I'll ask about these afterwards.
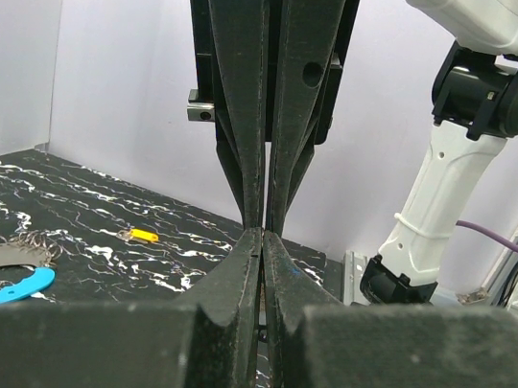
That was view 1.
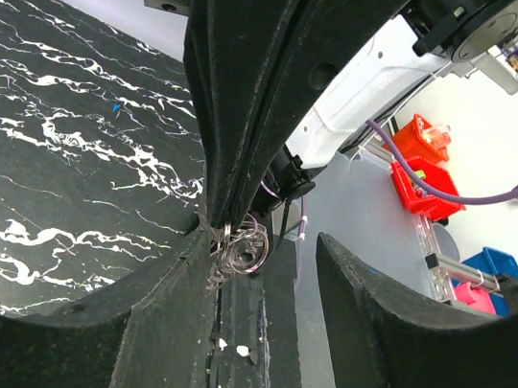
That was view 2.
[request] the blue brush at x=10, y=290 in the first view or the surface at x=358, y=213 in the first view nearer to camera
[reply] the blue brush at x=10, y=290 in the first view
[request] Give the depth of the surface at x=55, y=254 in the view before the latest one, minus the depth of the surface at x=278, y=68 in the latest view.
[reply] 43.1 centimetres
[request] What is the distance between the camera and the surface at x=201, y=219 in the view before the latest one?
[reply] 77.3 centimetres
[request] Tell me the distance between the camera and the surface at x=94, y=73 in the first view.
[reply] 82.4 centimetres
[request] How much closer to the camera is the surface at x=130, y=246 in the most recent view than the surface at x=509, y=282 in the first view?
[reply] 28.3 centimetres
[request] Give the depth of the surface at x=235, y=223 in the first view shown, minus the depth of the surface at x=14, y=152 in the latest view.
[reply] 38.4 centimetres
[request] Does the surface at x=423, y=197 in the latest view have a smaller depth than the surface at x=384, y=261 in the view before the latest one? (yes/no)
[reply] no
